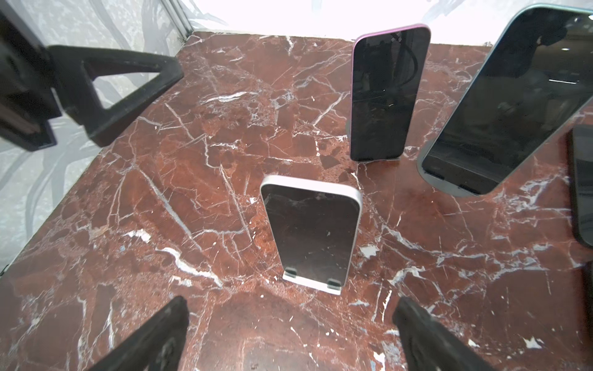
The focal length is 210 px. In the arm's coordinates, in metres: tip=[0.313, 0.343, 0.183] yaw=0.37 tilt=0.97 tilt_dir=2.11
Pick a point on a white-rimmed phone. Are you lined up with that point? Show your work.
White-rimmed phone: at (313, 234)
Going straight down, the gripper lands at: (320, 305)
Gap right in the picture: about 0.007 m, after correcting for the viewing angle (in raw pixels, the point is left of the landing spot)
Gap up in the picture: about 0.048 m
Picture right, in the arm's axes = (cos(yaw), sin(yaw)) = (cos(0.37), sin(0.37)) = (0.932, 0.362)
Picture up, in the arm's axes = (-sin(yaw), cos(yaw)) = (-0.362, 0.932)
Move = gap right * picture right + gap up * picture up = 0.007 * (0.932, 0.362) + 0.048 * (-0.362, 0.932) = (-0.011, 0.047) m
New position = tip + move = (0.313, 0.343) + (-0.011, 0.047) = (0.302, 0.390) m
Length of the move = sqrt((-0.011)^2 + 0.047^2) = 0.048 m
Lined up (within 0.02 m)? 0.048 >= 0.02, so no
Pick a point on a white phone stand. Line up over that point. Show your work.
White phone stand: at (309, 284)
Going straight down, the gripper lands at: (320, 305)
Gap right in the picture: about -0.010 m
Gap up in the picture: about 0.020 m
Picture right, in the arm's axes = (cos(yaw), sin(yaw)) = (cos(0.37), sin(0.37)) = (0.932, 0.362)
Picture up, in the arm's axes = (-sin(yaw), cos(yaw)) = (-0.362, 0.932)
Move = gap right * picture right + gap up * picture up = -0.010 * (0.932, 0.362) + 0.020 * (-0.362, 0.932) = (-0.017, 0.015) m
New position = tip + move = (0.313, 0.343) + (-0.017, 0.015) = (0.296, 0.358) m
Length of the move = sqrt((-0.017)^2 + 0.015^2) = 0.023 m
Lined up before moving (within 0.02 m)? 0.023 >= 0.02, so no
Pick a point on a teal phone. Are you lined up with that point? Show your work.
Teal phone: at (513, 96)
Going straight down, the gripper lands at: (320, 305)
Gap right in the picture: about 0.179 m
Gap up in the picture: about 0.142 m
Picture right, in the arm's axes = (cos(yaw), sin(yaw)) = (cos(0.37), sin(0.37)) = (0.932, 0.362)
Picture up, in the arm's axes = (-sin(yaw), cos(yaw)) = (-0.362, 0.932)
Move = gap right * picture right + gap up * picture up = 0.179 * (0.932, 0.362) + 0.142 * (-0.362, 0.932) = (0.115, 0.197) m
New position = tip + move = (0.313, 0.343) + (0.115, 0.197) = (0.428, 0.540) m
Length of the move = sqrt(0.115^2 + 0.197^2) = 0.228 m
Lined up (within 0.02 m)? 0.228 >= 0.02, so no
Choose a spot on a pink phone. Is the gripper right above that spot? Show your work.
Pink phone: at (388, 93)
Going straight down, the gripper lands at: (320, 305)
Gap right in the picture: about 0.098 m
Gap up in the picture: about 0.195 m
Picture right, in the arm's axes = (cos(yaw), sin(yaw)) = (cos(0.37), sin(0.37)) = (0.932, 0.362)
Picture up, in the arm's axes = (-sin(yaw), cos(yaw)) = (-0.362, 0.932)
Move = gap right * picture right + gap up * picture up = 0.098 * (0.932, 0.362) + 0.195 * (-0.362, 0.932) = (0.021, 0.217) m
New position = tip + move = (0.313, 0.343) + (0.021, 0.217) = (0.334, 0.560) m
Length of the move = sqrt(0.021^2 + 0.217^2) = 0.218 m
Lined up (within 0.02 m)? 0.218 >= 0.02, so no
